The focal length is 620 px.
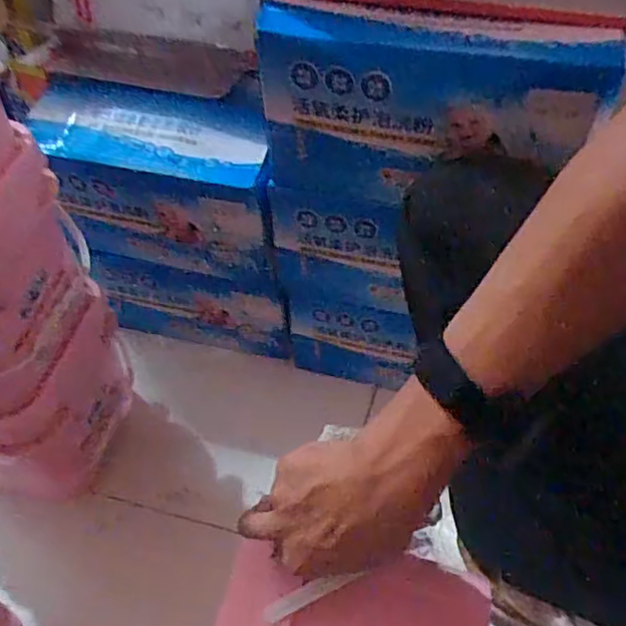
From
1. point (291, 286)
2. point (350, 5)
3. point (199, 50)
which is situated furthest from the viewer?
point (291, 286)

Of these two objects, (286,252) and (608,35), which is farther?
(286,252)

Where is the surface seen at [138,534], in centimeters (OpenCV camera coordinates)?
(-20.1, 25.5, 72.1)

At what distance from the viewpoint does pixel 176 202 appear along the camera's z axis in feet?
2.196

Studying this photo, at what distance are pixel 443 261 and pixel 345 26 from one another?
0.781 feet

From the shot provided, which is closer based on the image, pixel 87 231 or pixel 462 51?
pixel 462 51

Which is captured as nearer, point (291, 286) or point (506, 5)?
point (506, 5)

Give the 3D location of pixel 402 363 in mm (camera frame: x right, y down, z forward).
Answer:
(111, 62, 771)

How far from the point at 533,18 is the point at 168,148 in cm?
36.5

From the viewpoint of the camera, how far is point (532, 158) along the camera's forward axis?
0.503 meters

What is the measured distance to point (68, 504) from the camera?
28.43 inches

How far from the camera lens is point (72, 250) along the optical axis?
25.32 inches

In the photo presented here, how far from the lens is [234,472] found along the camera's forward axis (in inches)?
29.84

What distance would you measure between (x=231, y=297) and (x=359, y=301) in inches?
6.72

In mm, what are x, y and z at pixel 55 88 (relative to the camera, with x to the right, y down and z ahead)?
(-286, -249, 694)

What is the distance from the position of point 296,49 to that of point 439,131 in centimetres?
13.2

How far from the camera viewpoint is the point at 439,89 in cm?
48.2

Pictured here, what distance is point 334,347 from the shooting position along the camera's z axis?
2.618ft

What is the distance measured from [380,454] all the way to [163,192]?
0.420 m

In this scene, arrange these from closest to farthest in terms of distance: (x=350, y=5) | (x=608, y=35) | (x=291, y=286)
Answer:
(x=608, y=35), (x=350, y=5), (x=291, y=286)

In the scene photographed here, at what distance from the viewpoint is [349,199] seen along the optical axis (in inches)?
23.41

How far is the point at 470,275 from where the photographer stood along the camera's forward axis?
2.047 feet

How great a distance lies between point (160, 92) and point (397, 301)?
342 mm
